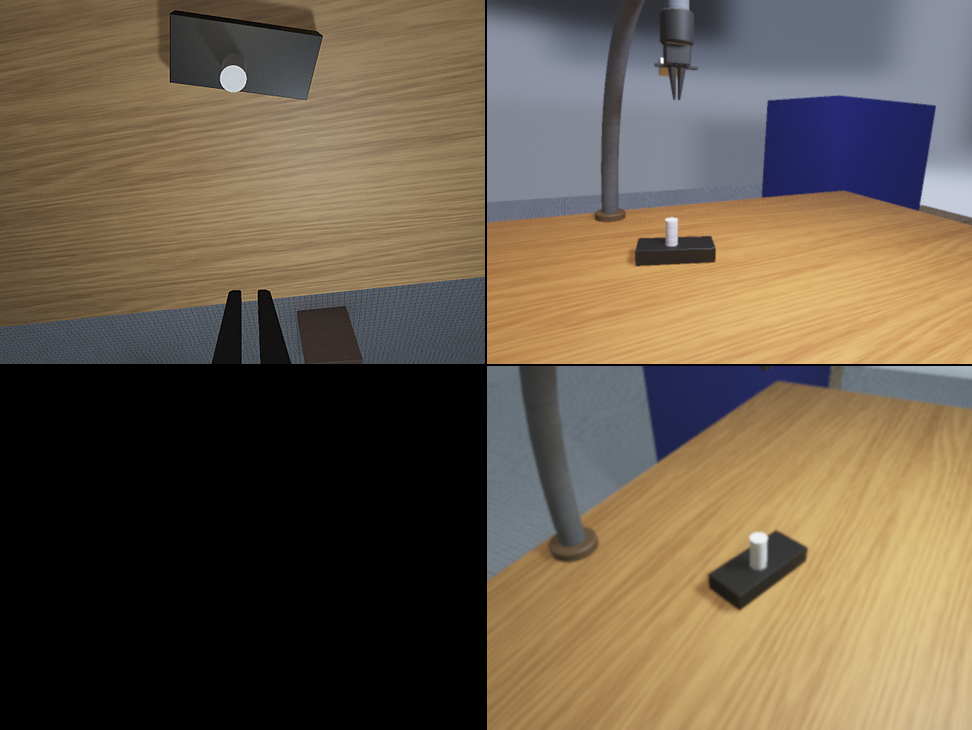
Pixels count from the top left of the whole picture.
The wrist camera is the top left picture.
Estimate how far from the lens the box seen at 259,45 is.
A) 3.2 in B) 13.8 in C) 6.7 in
B

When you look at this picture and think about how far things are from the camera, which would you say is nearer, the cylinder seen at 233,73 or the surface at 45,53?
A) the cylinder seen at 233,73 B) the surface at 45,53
A

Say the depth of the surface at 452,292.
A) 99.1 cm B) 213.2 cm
B

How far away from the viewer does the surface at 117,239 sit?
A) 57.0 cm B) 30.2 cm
A

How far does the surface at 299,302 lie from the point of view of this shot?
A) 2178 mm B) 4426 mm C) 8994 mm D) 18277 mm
A

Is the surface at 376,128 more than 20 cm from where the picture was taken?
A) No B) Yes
B

